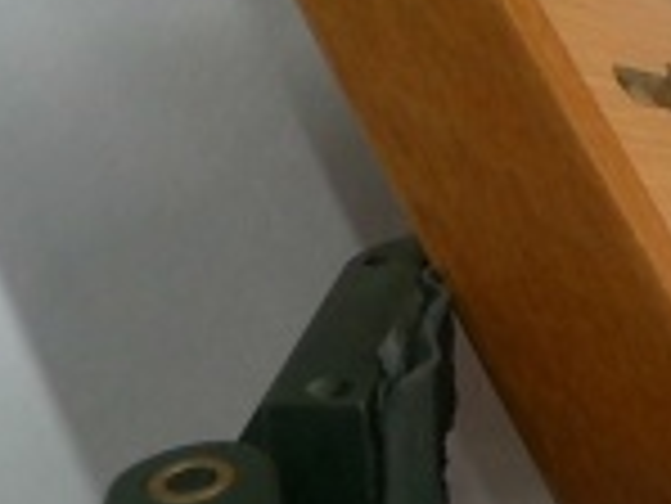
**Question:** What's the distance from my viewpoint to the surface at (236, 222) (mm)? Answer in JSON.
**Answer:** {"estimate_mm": 158}

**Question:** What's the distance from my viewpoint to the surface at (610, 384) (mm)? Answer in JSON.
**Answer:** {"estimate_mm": 80}

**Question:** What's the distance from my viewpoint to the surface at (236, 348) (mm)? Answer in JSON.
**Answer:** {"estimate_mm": 149}

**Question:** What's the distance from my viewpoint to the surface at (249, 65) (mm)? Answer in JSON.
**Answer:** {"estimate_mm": 173}

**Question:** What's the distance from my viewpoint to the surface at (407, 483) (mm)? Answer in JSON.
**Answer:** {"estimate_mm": 76}

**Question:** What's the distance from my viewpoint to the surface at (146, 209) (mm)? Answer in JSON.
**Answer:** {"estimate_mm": 153}

